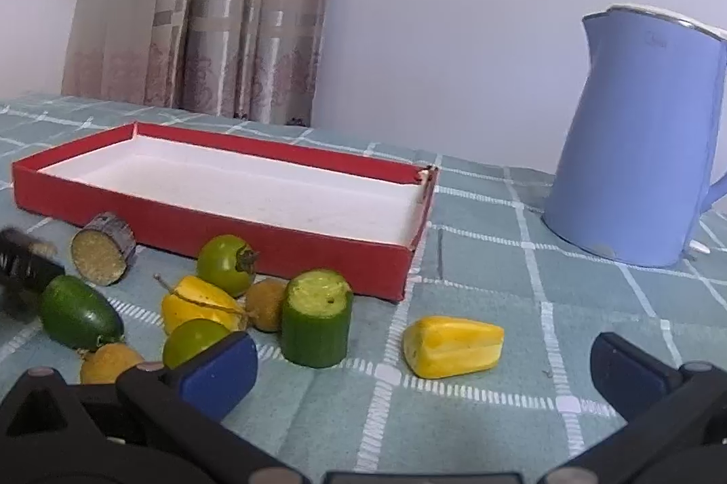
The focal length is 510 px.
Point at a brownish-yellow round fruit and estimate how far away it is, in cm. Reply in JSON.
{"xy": [264, 299], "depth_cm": 24.0}
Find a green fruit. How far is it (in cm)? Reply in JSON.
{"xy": [79, 317], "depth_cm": 18.2}
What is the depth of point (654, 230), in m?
0.426
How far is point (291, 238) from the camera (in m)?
0.280
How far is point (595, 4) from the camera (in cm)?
105.3
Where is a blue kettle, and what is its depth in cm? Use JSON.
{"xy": [633, 189], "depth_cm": 42.0}
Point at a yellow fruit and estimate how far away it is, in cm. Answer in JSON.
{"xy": [437, 345], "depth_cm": 23.1}
